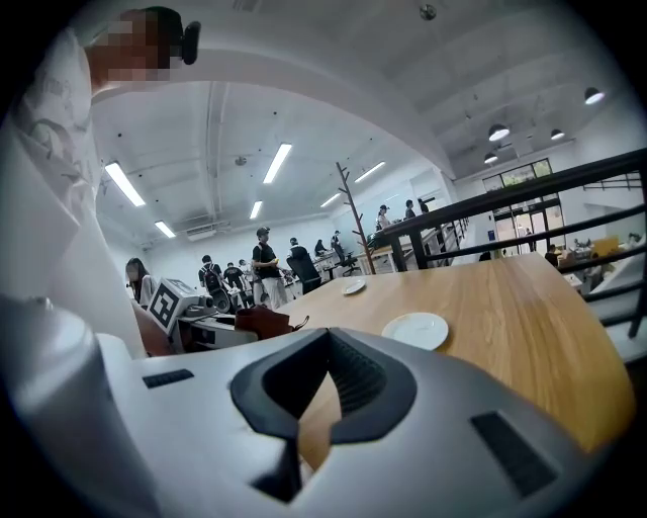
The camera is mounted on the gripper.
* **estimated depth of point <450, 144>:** 10 ft
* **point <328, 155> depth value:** 12 ft
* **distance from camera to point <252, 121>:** 6 ft
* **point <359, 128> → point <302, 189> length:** 8 ft
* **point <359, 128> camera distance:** 10 ft
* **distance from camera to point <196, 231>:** 12 ft
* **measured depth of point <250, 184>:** 11 ft
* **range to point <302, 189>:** 15 ft
